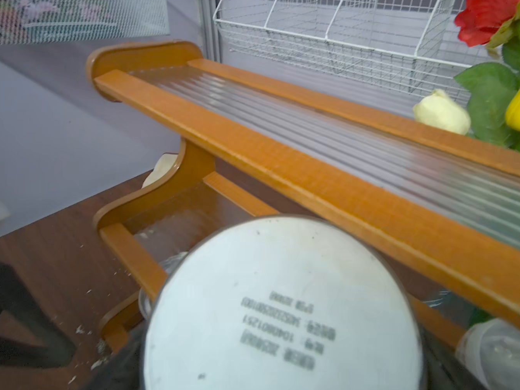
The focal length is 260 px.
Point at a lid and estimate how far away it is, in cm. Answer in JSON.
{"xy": [279, 324], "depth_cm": 6.8}
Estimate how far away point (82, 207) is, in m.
0.523
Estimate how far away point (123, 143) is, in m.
0.610
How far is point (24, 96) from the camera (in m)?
0.463
